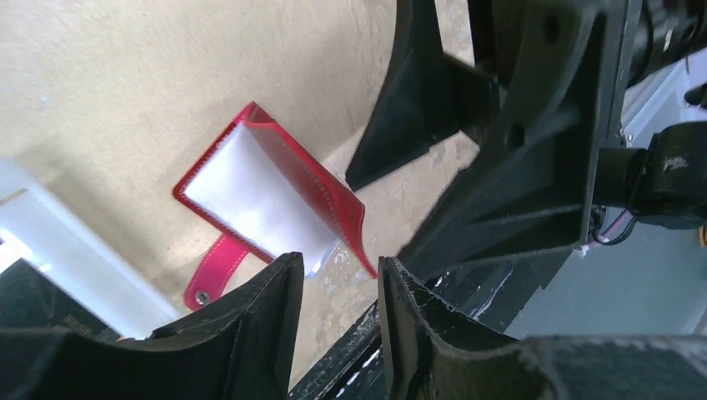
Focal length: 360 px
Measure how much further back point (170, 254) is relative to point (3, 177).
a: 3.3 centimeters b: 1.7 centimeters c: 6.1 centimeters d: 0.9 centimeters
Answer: c
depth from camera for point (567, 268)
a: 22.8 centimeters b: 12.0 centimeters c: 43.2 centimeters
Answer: c
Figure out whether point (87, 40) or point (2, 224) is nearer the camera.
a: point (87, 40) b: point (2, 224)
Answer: b
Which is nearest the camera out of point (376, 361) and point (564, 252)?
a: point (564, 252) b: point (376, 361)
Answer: b
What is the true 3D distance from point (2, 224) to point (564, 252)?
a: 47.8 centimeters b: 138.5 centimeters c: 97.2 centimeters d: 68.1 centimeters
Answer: a
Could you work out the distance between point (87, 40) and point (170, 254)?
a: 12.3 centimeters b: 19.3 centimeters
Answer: a
